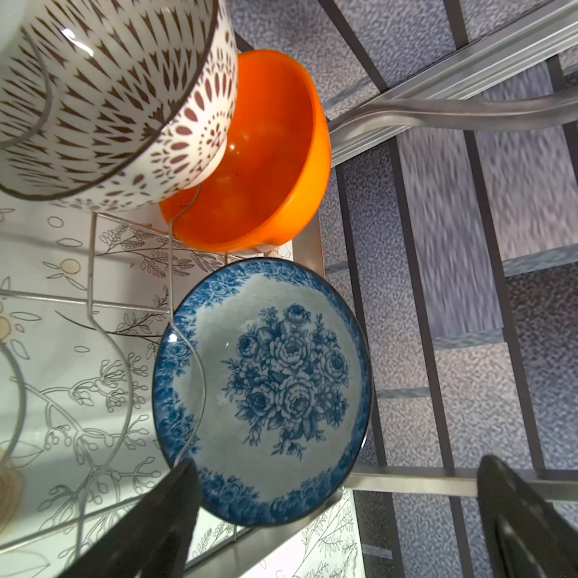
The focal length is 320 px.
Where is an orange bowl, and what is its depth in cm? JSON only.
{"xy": [285, 113], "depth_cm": 18.9}
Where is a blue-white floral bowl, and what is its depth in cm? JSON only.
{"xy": [269, 323], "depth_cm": 20.3}
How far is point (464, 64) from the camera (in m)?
0.363
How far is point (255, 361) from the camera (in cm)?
20.5
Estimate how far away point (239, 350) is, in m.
0.204
